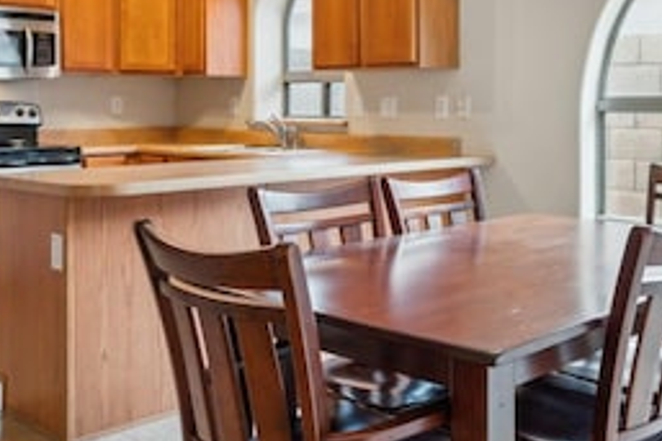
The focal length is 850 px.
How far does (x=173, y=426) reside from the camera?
11.1ft

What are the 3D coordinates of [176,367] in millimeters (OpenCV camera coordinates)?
(-274, 264, 1698)

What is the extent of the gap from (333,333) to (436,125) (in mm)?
2967

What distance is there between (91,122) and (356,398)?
461 centimetres

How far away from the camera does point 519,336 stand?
5.06 feet

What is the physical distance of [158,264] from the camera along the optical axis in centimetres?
159

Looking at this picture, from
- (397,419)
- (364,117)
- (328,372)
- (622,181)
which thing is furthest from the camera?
(364,117)

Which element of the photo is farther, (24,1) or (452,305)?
(24,1)

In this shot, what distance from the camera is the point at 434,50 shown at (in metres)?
4.28

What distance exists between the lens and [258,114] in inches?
231

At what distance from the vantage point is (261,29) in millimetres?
5784

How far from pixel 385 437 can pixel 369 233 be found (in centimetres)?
147

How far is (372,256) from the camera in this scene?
229 centimetres

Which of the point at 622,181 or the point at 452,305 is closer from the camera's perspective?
the point at 452,305

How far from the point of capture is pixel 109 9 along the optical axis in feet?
19.1

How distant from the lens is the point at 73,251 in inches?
123

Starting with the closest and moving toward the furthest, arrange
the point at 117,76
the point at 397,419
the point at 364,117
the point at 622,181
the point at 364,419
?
the point at 397,419
the point at 364,419
the point at 622,181
the point at 364,117
the point at 117,76

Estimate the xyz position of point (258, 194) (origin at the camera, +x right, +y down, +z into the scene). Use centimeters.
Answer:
(-18, -7, 228)

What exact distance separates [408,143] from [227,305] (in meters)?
3.36

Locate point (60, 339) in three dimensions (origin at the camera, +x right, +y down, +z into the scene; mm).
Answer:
(-899, 386, 3189)

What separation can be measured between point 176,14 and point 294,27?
30.9 inches

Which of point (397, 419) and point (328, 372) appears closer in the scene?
point (397, 419)

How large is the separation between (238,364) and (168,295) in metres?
0.18
